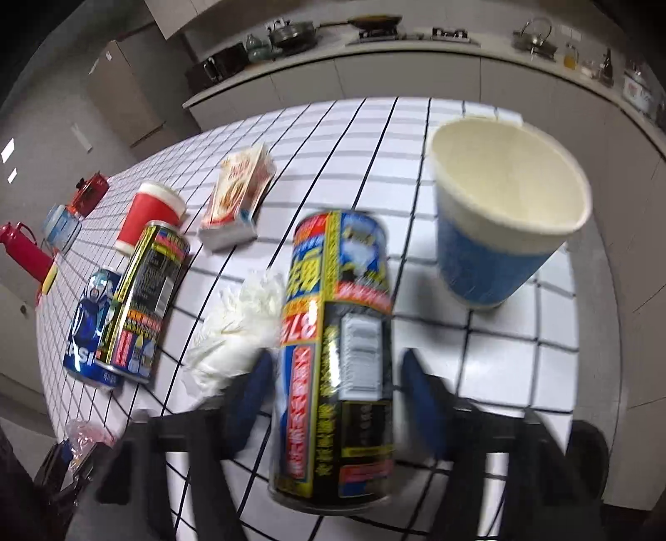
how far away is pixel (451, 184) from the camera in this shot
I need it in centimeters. 7.1 cm.
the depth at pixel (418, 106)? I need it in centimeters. 25.7 cm.
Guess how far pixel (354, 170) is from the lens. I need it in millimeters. 215 mm.
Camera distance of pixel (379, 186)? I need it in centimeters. 19.7 cm.
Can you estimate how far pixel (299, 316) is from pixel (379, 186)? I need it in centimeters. 14.3 cm.
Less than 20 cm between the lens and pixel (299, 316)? Yes.
